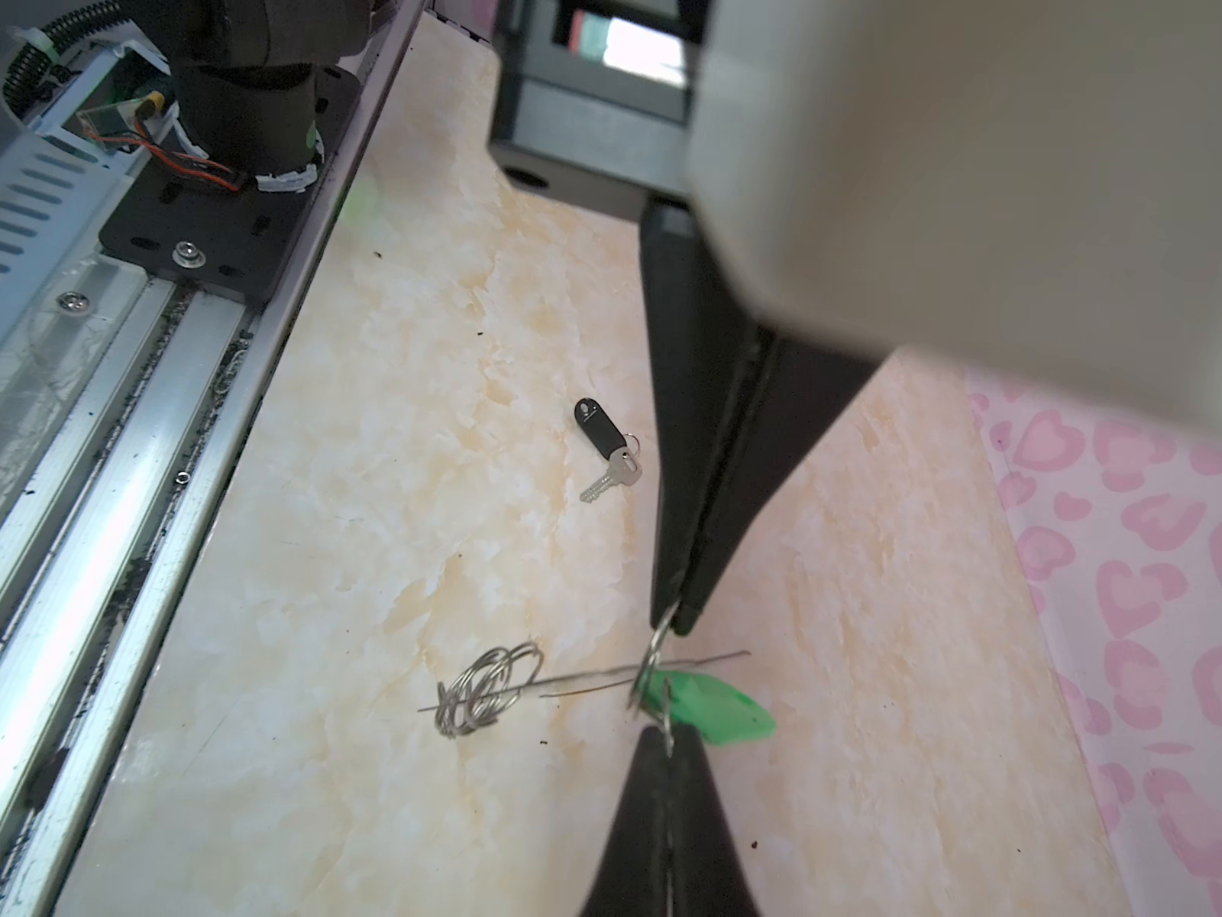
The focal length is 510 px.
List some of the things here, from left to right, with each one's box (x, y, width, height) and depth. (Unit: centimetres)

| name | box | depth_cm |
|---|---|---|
| black key fob | [574, 398, 53, 62] | 35.7 |
| silver key | [580, 447, 62, 56] | 36.2 |

